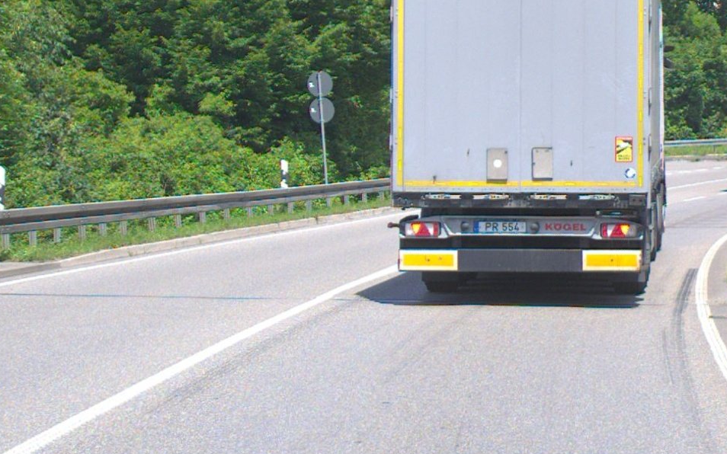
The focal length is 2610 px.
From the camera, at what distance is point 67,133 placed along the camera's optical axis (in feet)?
150

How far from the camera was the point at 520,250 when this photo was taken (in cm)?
2551

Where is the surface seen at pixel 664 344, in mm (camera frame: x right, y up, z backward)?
(2367, -920, -20508)

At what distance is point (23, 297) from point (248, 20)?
37257 millimetres

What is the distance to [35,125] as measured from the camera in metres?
42.1

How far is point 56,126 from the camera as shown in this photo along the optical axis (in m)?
45.7

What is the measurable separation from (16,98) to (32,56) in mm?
2279

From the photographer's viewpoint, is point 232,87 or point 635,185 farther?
point 232,87

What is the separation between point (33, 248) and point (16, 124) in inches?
289

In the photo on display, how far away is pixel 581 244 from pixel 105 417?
39.2 feet

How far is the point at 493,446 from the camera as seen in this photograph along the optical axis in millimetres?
13511

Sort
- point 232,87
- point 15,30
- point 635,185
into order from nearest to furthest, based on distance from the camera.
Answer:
point 635,185, point 15,30, point 232,87

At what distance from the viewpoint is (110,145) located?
1864 inches

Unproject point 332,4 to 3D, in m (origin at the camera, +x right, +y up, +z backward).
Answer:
(-0.80, 5.65, -66.93)

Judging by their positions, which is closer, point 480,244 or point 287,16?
point 480,244

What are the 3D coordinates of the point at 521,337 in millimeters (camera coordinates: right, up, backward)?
(1283, -889, -21202)

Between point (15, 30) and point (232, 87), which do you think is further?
point (232, 87)

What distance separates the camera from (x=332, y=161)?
6542 centimetres

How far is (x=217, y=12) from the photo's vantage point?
6307cm

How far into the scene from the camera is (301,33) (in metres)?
64.0

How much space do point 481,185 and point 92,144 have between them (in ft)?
75.2

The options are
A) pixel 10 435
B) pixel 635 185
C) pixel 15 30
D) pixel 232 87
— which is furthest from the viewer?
pixel 232 87

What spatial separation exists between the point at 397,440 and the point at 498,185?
1139 cm
